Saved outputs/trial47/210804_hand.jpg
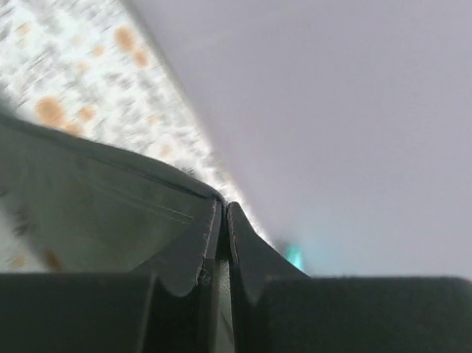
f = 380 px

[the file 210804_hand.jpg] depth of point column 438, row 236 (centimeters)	80
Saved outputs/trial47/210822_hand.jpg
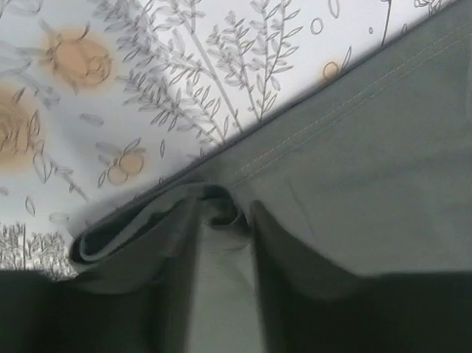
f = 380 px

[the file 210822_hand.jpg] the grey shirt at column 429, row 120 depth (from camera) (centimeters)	21
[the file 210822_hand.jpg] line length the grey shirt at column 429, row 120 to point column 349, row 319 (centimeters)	20
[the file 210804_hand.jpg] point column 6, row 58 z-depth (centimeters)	44
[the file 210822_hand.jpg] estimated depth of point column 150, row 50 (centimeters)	14
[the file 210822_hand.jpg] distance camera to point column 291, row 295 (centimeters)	6
